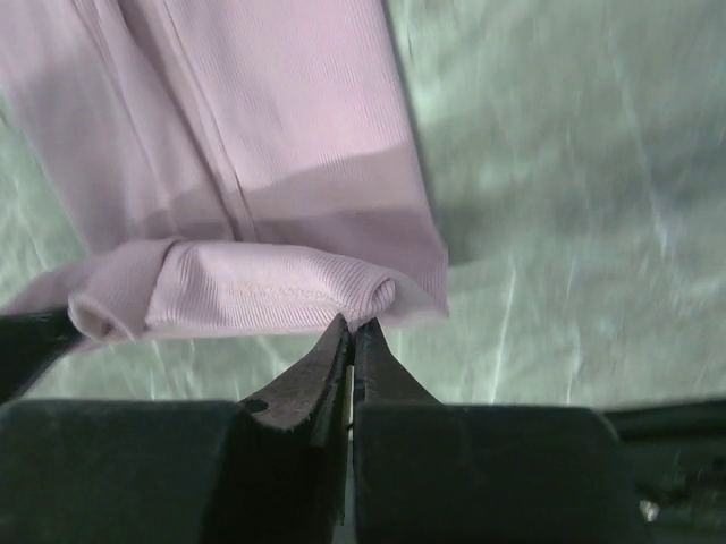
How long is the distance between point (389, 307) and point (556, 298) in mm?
91

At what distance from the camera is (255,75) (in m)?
0.19

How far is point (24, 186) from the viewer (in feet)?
0.83

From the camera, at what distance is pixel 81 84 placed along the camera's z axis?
0.21m

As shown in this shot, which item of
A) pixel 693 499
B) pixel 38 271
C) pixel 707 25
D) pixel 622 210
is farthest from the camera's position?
pixel 38 271

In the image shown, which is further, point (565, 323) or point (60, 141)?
point (60, 141)

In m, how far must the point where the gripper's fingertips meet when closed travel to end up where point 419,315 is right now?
0.04

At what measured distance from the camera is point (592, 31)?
0.16 m

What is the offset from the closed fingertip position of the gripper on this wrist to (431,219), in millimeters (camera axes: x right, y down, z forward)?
(32, -41, 49)

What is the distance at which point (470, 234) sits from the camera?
20.0 centimetres

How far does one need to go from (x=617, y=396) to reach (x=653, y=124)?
0.13 meters

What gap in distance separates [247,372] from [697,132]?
25.2cm

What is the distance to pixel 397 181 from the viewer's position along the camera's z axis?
192 mm

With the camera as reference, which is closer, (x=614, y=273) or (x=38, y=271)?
(x=614, y=273)

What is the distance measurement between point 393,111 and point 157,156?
11.7 centimetres

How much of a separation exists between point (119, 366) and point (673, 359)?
0.33 meters

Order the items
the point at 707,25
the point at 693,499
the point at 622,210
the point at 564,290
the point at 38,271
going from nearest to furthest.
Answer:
the point at 707,25 → the point at 622,210 → the point at 564,290 → the point at 693,499 → the point at 38,271

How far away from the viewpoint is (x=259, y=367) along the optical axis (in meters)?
0.27

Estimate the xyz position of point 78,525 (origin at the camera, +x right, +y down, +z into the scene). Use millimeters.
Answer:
(-19, 17, 29)

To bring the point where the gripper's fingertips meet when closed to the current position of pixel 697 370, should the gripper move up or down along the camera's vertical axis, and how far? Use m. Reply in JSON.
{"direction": "down", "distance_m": 0.028}

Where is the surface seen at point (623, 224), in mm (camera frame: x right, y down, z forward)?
(104, -18, 182)

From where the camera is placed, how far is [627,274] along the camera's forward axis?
19.1 cm

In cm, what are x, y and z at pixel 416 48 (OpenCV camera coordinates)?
(1.8, -8.6, 17.2)

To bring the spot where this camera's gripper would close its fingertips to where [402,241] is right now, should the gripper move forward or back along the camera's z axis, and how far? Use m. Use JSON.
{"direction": "forward", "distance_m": 0.050}

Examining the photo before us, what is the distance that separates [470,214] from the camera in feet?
0.65

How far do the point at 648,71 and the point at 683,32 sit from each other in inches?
0.57

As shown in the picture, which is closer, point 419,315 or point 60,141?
point 419,315
